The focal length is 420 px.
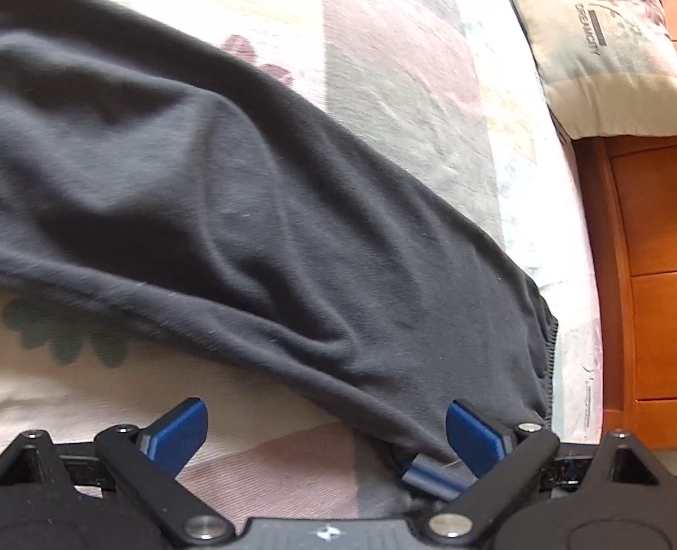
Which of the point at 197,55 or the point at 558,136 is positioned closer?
the point at 197,55

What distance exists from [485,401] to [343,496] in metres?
0.169

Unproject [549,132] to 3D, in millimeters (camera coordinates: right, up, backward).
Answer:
(366, 252, -631)

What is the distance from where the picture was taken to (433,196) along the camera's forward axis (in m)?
0.301

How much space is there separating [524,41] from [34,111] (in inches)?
32.45

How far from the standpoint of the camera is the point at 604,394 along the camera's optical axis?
735mm

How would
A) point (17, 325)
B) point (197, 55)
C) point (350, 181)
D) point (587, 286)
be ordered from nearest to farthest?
1. point (17, 325)
2. point (197, 55)
3. point (350, 181)
4. point (587, 286)

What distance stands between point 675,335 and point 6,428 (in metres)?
0.978

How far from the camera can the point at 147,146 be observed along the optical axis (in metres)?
0.154

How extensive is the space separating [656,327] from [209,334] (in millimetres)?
877

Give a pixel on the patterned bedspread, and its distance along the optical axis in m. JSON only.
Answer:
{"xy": [389, 40], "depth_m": 0.304}

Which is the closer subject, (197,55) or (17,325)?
(17,325)

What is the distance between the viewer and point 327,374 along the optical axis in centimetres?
20.8

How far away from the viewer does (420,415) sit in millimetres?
264

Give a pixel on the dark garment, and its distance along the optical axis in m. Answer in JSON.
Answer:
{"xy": [198, 197], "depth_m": 0.163}

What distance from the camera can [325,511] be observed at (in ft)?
0.669

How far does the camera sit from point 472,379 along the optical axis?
31.8 centimetres

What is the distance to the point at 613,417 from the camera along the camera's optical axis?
71.9 cm

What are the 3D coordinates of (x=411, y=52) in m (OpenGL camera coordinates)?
(0.065, 0.197, -0.328)
